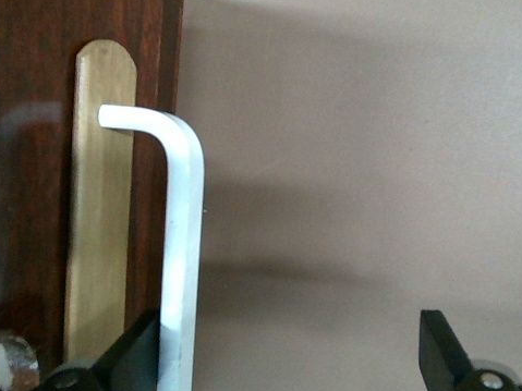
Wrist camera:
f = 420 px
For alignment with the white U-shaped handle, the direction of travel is left.
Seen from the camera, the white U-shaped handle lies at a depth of 13.5 cm.
